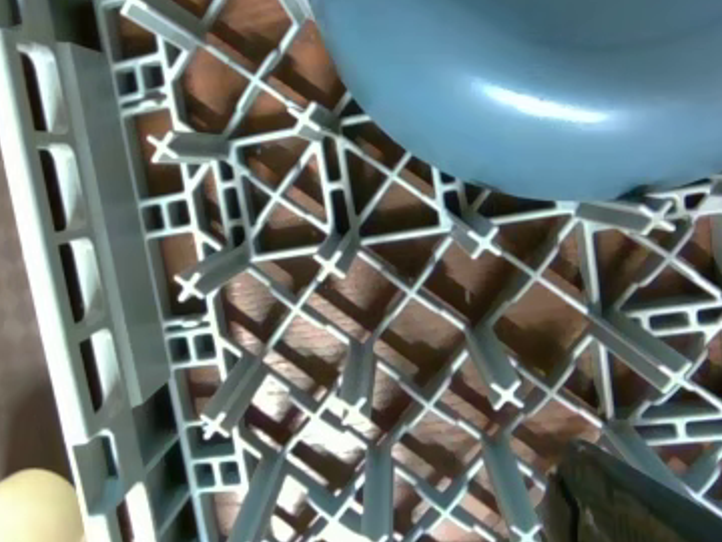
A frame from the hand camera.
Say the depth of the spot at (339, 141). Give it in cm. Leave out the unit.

29.5

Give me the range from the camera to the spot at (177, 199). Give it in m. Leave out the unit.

0.304

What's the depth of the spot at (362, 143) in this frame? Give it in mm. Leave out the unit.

300

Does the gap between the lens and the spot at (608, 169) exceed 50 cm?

no

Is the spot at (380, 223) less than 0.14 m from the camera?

no

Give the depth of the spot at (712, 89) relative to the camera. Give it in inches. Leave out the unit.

8.0

